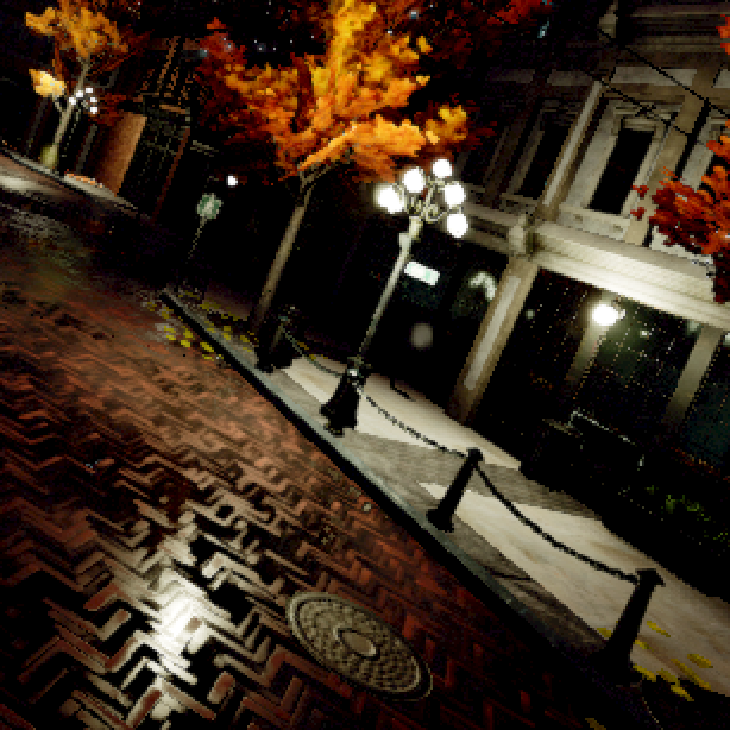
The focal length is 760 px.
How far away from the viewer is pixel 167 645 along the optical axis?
15.0 feet

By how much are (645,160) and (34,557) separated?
35.8ft

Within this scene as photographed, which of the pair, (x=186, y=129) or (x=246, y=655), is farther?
(x=186, y=129)

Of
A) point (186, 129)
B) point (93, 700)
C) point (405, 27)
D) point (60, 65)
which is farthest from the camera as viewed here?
point (60, 65)

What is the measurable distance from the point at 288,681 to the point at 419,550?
10.4 feet

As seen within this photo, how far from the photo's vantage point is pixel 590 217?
12.9 metres

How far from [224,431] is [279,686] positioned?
13.1 feet

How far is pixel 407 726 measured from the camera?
16.6 feet

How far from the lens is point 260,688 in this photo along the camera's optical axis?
465 centimetres

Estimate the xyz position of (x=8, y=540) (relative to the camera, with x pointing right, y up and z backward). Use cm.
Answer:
(-224, -110, -466)

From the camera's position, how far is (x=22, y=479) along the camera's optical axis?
5.42 meters

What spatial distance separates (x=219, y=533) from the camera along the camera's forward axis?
6.17m

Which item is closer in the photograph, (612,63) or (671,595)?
(671,595)

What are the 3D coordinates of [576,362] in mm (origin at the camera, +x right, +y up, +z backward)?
(3079, 148, -12673)

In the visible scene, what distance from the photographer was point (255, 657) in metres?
4.90

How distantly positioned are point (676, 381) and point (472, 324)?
4048 mm

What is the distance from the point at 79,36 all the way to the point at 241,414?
971 inches

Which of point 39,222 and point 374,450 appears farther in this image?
point 39,222

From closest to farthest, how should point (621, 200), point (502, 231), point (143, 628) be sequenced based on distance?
1. point (143, 628)
2. point (621, 200)
3. point (502, 231)

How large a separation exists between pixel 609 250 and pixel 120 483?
28.3 ft

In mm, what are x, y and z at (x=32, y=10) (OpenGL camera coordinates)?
(-15757, 16811, -31957)

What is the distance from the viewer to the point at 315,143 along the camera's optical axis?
38.1 feet

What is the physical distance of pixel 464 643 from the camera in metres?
6.49
